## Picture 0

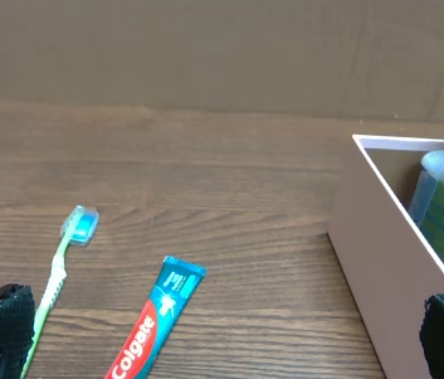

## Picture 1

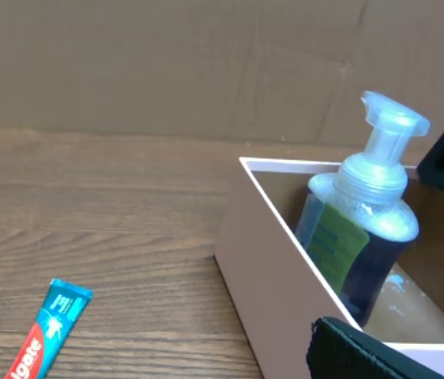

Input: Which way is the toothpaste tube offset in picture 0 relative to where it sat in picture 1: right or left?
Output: Right
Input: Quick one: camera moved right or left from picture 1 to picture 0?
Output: Left
